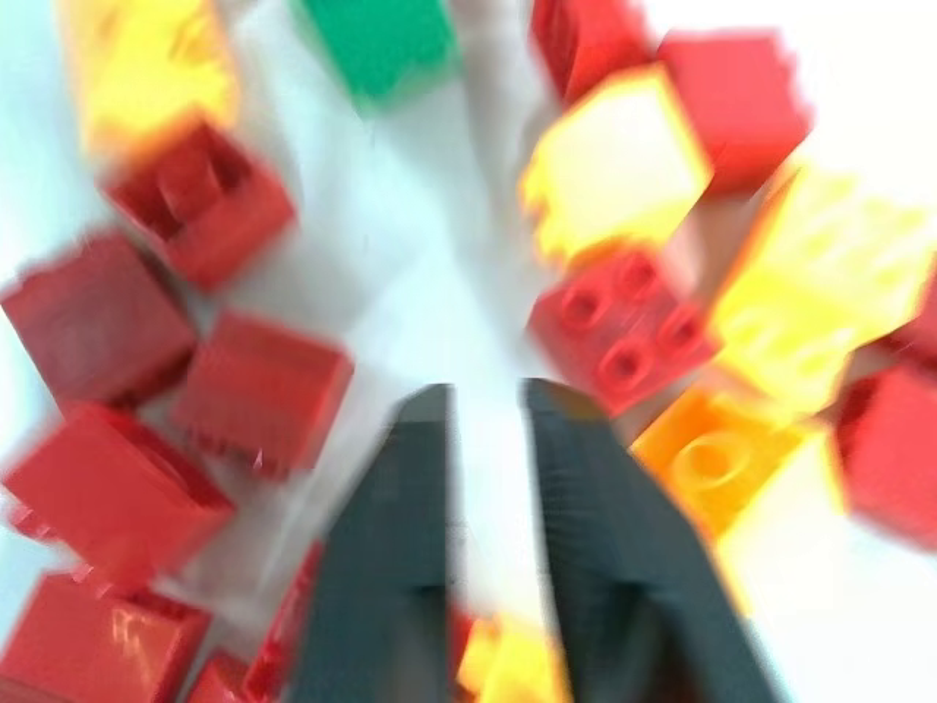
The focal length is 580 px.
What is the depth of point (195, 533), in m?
0.117
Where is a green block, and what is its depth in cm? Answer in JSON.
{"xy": [376, 43], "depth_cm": 14.3}
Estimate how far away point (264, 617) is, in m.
0.128
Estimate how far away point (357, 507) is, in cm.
6.9
